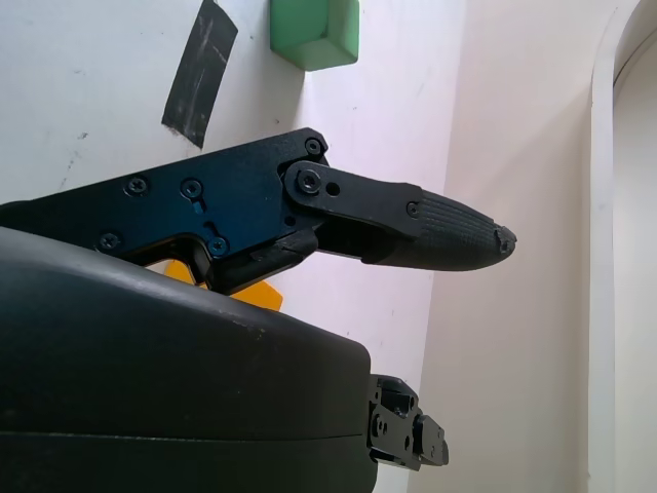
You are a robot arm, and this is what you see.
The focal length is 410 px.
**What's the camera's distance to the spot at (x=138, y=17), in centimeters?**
Roughly 18.5 centimeters.

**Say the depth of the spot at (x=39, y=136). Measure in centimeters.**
About 15.2 centimeters from the camera.

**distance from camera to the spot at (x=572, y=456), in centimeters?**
Looks like 54.3 centimeters.

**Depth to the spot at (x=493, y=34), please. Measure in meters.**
Its depth is about 0.766 meters.

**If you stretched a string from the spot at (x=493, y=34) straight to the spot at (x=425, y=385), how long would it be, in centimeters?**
Around 65.8 centimeters, point to point.

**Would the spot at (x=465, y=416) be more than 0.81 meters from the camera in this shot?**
No

